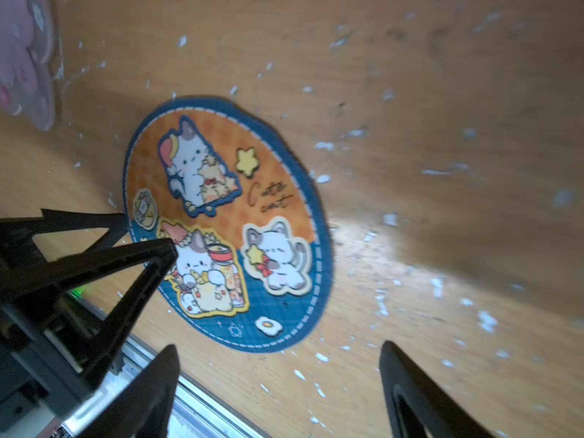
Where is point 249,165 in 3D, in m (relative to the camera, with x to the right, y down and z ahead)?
(-0.025, -0.029, 0.140)

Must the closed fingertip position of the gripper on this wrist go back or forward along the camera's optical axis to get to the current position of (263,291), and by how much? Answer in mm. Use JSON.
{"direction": "forward", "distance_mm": 72}

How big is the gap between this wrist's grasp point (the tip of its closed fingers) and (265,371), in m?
0.12

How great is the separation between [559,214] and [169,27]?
196 millimetres

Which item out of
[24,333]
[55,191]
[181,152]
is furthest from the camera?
[55,191]

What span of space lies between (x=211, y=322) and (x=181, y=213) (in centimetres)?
9.0

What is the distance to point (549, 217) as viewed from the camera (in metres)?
0.10

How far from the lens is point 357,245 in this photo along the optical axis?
0.432 feet

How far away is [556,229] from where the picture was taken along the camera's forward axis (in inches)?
3.97

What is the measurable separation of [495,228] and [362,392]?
121 mm

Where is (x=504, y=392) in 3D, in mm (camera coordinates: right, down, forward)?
(101, 78, 128)

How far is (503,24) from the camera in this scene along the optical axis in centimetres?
8.8

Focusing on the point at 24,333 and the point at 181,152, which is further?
the point at 181,152

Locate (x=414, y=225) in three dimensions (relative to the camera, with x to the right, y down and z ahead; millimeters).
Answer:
(55, 2, 118)

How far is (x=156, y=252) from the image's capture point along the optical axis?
0.459 feet

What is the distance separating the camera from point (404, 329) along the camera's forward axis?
13.7 centimetres

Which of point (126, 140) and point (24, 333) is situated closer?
point (24, 333)

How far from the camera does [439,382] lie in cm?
14.0

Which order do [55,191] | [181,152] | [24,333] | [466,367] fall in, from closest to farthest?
[24,333], [466,367], [181,152], [55,191]

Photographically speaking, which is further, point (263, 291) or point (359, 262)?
point (263, 291)

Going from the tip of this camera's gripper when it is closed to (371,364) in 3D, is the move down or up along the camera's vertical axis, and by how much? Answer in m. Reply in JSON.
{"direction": "down", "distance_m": 0.031}

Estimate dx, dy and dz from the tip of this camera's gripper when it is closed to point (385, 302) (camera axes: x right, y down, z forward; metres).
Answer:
(0.057, -0.009, 0.041)

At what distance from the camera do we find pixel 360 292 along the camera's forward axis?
140mm

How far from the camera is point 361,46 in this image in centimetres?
10.3

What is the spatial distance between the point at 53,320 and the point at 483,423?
0.701 feet

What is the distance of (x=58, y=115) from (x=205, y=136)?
0.536 feet

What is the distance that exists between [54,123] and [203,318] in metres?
0.21
